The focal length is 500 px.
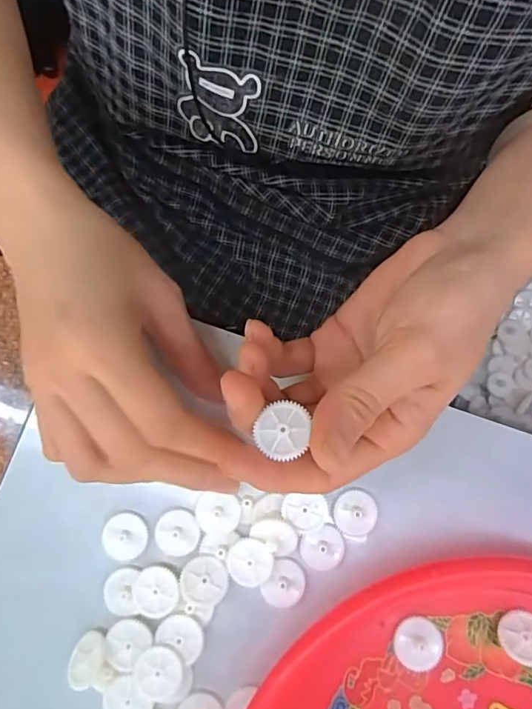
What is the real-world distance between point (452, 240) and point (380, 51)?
0.085 m

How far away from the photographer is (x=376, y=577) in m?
0.233

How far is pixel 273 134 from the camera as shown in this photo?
25.4 centimetres

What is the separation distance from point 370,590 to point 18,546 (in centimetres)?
17.0

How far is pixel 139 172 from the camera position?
1.203 ft

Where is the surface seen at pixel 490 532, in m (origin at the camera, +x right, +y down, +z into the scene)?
(0.106, 0.084, 0.235)

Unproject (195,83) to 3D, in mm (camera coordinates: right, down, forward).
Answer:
(-33, -128, 235)

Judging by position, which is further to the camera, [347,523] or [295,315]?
[295,315]

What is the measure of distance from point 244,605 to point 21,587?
0.107m

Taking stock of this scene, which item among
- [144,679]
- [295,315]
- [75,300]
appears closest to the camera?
[75,300]

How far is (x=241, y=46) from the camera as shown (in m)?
0.215

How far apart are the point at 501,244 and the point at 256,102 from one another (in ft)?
0.430

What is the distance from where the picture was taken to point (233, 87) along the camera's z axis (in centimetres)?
23.1

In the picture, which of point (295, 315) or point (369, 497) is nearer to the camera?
point (369, 497)

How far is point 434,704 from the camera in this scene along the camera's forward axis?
221 millimetres

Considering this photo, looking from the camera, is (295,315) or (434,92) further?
(295,315)

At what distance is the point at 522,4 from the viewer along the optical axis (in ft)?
0.592

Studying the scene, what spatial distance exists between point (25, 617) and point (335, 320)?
0.204 meters

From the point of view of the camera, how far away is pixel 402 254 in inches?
8.90

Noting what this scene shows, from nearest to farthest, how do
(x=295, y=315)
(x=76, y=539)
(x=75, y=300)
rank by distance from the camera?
(x=75, y=300), (x=76, y=539), (x=295, y=315)

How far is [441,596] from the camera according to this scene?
23.1 cm

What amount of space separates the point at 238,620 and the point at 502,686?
121 mm

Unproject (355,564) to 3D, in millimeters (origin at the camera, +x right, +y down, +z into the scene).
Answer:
(42, 99, 234)
